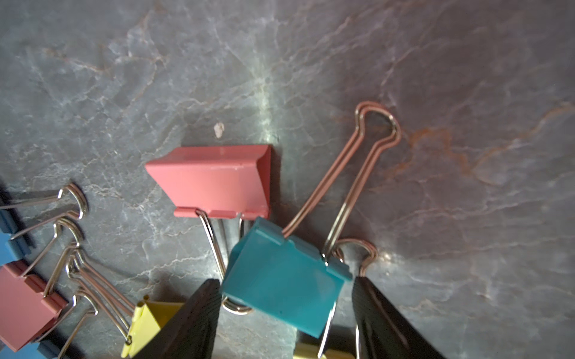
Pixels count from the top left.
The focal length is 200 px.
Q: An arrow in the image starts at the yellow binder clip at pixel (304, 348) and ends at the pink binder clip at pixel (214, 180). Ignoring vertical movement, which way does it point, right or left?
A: left
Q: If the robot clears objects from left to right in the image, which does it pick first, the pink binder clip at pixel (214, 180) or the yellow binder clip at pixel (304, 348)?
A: the pink binder clip
